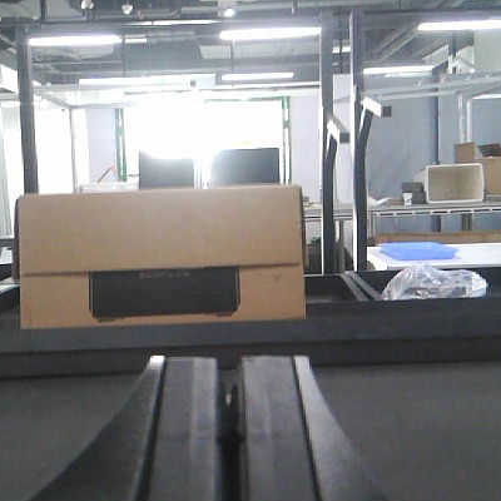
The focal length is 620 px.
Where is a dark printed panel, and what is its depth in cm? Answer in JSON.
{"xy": [165, 293], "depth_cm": 100.2}
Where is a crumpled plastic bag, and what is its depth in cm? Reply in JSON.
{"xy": [433, 283], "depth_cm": 171.2}
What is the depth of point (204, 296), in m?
1.002
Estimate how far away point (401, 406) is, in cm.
81.5
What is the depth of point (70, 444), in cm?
74.8
